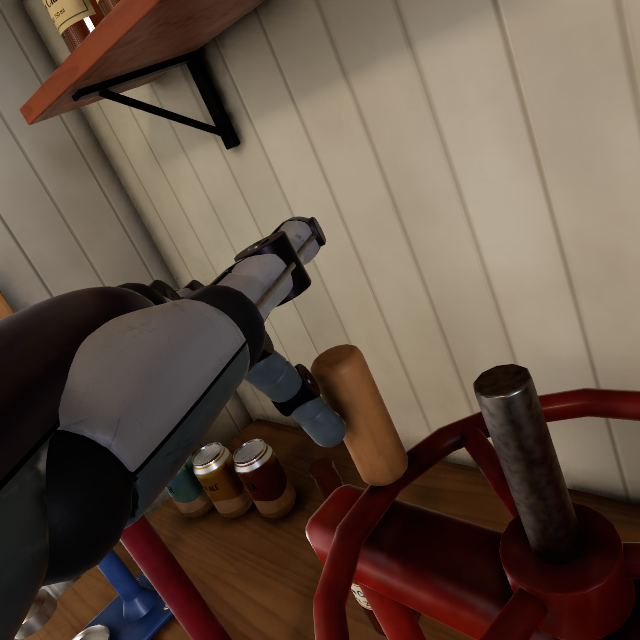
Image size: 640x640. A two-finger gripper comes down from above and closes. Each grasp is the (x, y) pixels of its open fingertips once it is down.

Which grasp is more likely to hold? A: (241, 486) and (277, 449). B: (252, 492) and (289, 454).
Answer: A

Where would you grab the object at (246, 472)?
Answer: [[233, 481], [280, 452]]

